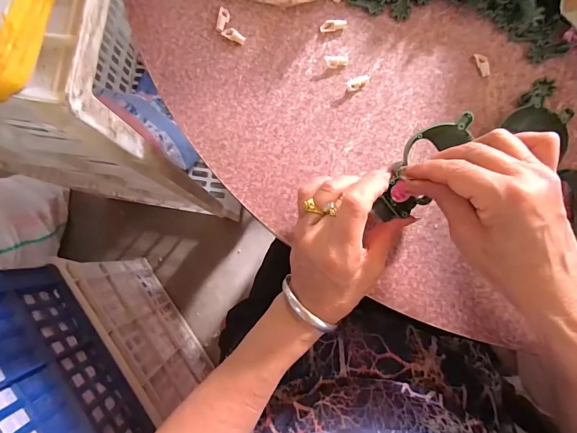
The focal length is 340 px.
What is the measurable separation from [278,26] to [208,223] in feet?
2.559

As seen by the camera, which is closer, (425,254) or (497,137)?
(497,137)

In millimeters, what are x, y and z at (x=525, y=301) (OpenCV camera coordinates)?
(148, 52, 227)

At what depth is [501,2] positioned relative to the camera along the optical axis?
33.6cm

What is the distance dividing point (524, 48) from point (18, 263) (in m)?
0.997

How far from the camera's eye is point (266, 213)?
12.56 inches

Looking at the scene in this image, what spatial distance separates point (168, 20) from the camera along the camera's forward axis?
33.0 centimetres

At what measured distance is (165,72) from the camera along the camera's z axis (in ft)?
1.067

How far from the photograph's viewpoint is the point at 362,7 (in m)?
0.339

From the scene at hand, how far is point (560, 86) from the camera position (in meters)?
0.346

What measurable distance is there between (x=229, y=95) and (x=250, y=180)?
8.8 cm

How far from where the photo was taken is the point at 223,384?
0.295 meters

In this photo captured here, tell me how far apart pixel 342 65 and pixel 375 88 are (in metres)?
0.040

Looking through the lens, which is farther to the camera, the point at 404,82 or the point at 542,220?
the point at 404,82

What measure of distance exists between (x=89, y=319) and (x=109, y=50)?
0.491 m

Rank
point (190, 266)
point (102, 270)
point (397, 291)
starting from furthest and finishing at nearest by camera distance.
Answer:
point (190, 266) > point (102, 270) > point (397, 291)

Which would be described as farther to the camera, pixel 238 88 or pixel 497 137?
pixel 238 88

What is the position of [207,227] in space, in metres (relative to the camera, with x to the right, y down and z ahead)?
(-0.252, 0.031, 1.050)

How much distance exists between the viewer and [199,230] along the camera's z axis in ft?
3.452

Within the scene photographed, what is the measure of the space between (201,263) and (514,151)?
3.100 feet

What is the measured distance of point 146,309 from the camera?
870mm

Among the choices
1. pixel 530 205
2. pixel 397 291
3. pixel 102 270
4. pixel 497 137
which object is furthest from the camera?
pixel 102 270

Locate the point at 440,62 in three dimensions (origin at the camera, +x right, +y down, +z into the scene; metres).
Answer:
(0.150, -0.154, 0.342)
